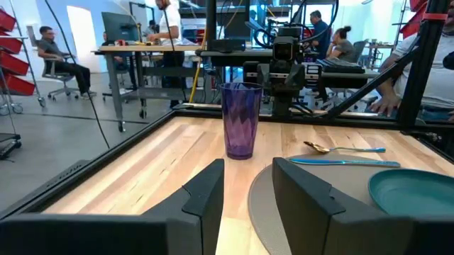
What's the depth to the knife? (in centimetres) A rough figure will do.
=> ~50cm
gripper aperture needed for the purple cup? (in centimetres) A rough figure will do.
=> ~7cm
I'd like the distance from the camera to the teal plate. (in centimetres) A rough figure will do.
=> ~38cm
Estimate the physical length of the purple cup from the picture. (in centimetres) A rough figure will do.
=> ~17cm
